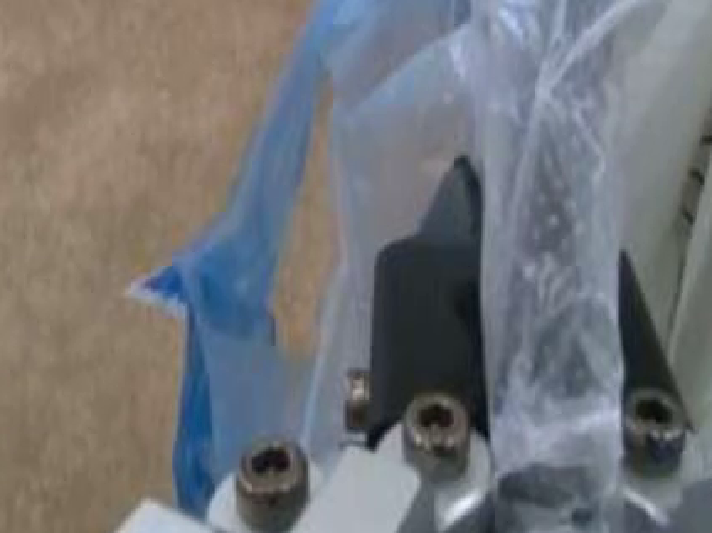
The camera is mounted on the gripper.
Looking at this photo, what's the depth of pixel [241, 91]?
28.2 inches

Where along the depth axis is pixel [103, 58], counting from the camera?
28.4 inches

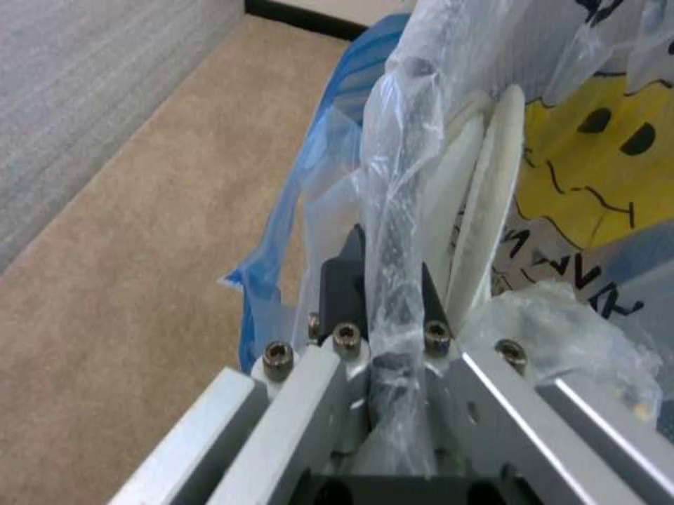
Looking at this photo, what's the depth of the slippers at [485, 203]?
5.6 inches

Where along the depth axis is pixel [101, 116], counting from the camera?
31.4 inches

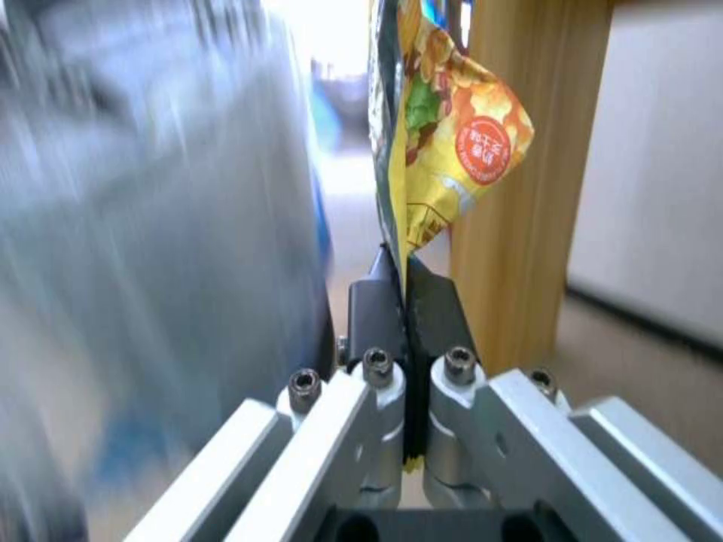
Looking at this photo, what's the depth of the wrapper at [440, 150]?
5.5 inches

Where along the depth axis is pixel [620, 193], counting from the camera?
37.5 inches

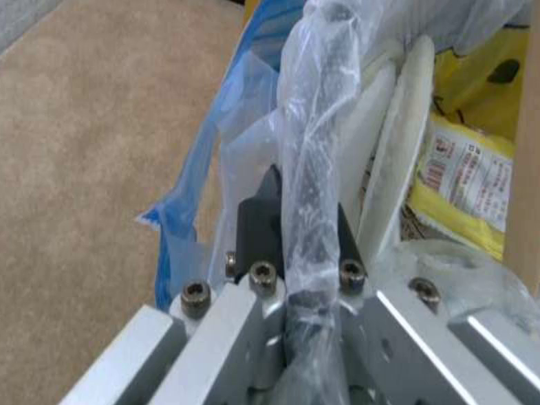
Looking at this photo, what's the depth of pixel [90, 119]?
26.5 inches

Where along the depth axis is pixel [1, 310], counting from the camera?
17.2 inches

